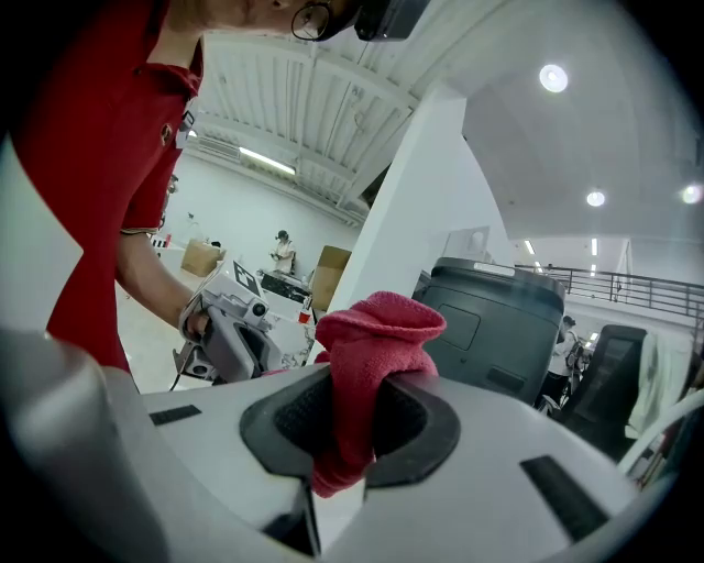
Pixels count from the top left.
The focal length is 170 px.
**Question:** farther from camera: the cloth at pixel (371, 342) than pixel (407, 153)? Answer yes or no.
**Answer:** no

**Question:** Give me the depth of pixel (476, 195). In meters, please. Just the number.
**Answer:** 2.046

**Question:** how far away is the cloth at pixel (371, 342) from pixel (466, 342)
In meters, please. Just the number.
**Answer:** 0.546

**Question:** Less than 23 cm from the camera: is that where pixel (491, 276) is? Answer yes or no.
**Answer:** no

